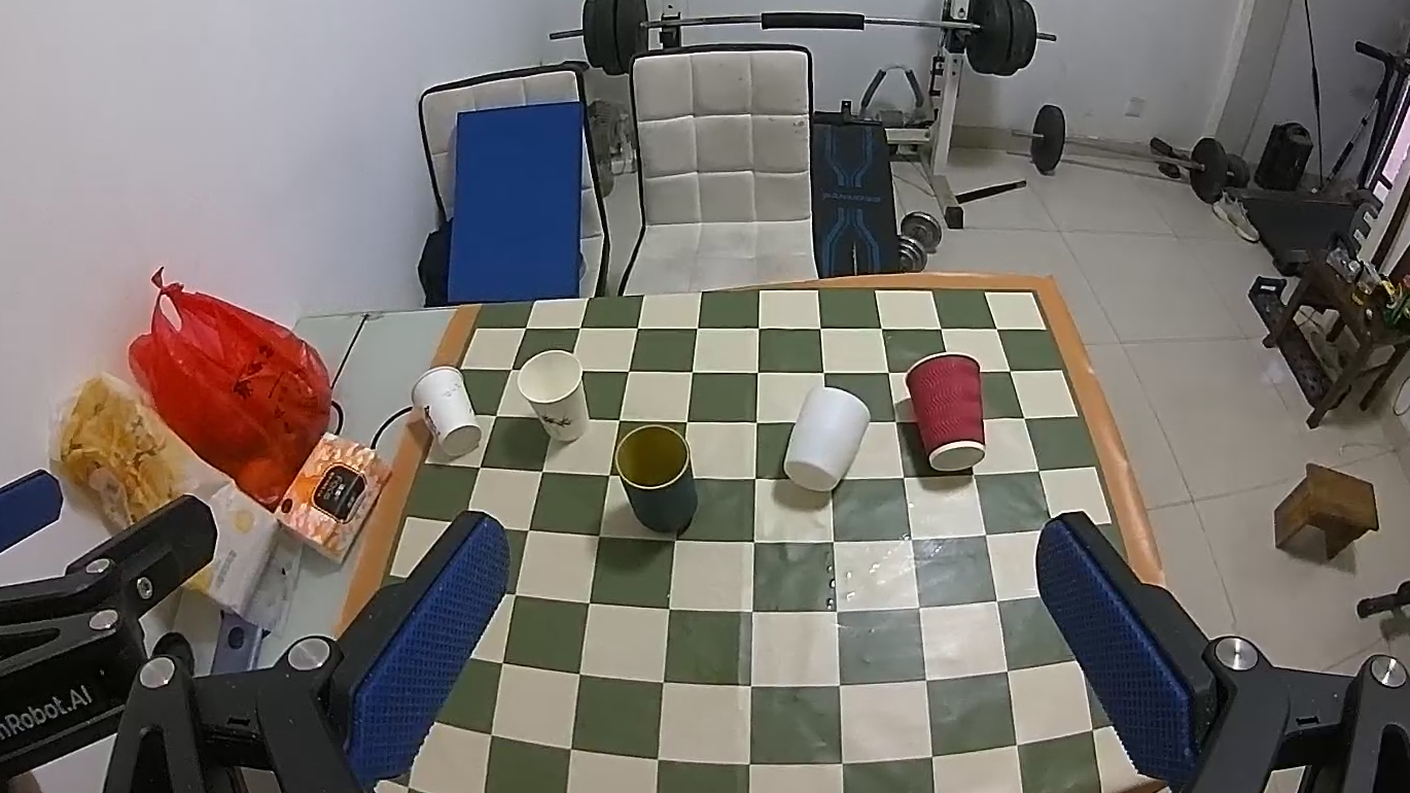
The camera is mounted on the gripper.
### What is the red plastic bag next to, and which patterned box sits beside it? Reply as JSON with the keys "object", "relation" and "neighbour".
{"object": "red plastic bag", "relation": "next to", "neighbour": "orange patterned box"}

### How far away does the red cup @ x=948, y=410 sit from the point where this was shot in mm? Leave out the unit.
656

### is the red cup @ x=948, y=410 over 30 mm wide
True or false?
True

### How long is the red cup @ x=948, y=410 in mm? Leave out the unit.
133

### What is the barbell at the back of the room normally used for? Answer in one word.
Weightlifting

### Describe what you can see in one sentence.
Five cups stand or lie on a table with a green and cream checkered cover, between dark gripper jaws with blue pads, with bags and a box to the left and chairs and gym equipment in the background.

